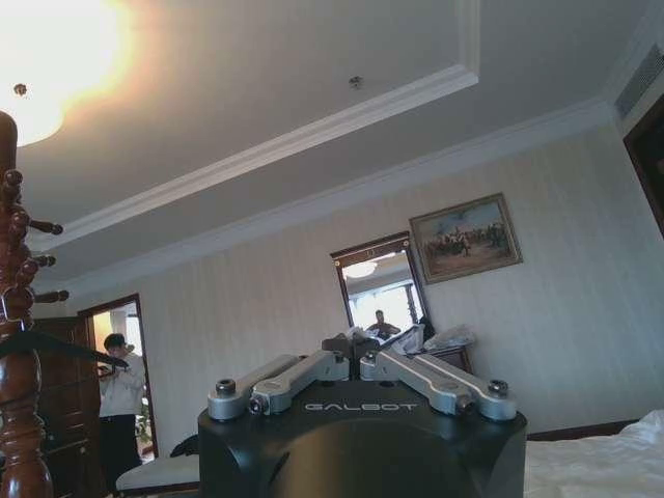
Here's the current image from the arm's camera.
Looking at this photo, what's the depth of pixel (616, 346)? Use m. Digits only.

3.02

Looking at this photo, what's the depth of pixel (623, 286)? Use m. Digits only.

3.05

Looking at this photo, what's the depth of pixel (619, 187)? Use m. Digits only.

3.15

Looking at this photo, what's the depth of pixel (24, 74)? Use m. Digits only.

1.47

